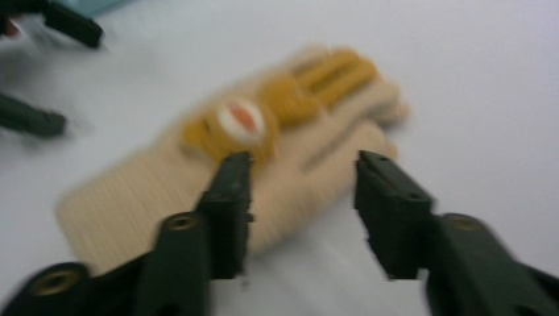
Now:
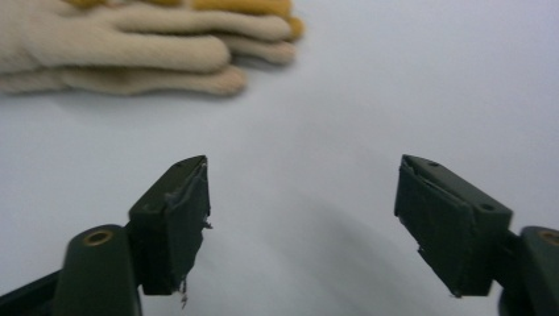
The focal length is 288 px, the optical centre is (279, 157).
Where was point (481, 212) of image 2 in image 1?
on the gripper
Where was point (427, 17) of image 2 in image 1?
[510, 96]
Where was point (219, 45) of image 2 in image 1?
moved
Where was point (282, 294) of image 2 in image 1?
out of view
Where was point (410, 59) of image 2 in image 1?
[489, 147]
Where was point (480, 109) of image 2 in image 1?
out of view
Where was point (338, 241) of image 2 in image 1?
out of view
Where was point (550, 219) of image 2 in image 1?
out of view
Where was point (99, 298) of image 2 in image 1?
on the gripper
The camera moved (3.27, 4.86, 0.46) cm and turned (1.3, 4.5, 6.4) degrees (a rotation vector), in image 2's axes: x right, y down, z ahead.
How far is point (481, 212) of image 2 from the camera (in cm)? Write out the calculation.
In image 1: it moves with the camera, so can't triangulate
Depth by eye ~ 6.4 cm
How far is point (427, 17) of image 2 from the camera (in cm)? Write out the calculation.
In image 1: (510, 96)
Lens distortion: small
With the camera's turn undone = (510, 96) rotated by (-1.3, -4.5, -6.4) degrees = (467, 83)
Shift in y = 83 - 17 = 66 px
Pixels from centre = 83 - 157 = -74 px
Depth = (focal length * move down - pixels from centre * move ahead) / shift = (288 * 4.86 - (-74) * 0.46) / 66 = (1399.68 - (-34.04)) / 66 = 1433.72 / 66 = 21.7 cm
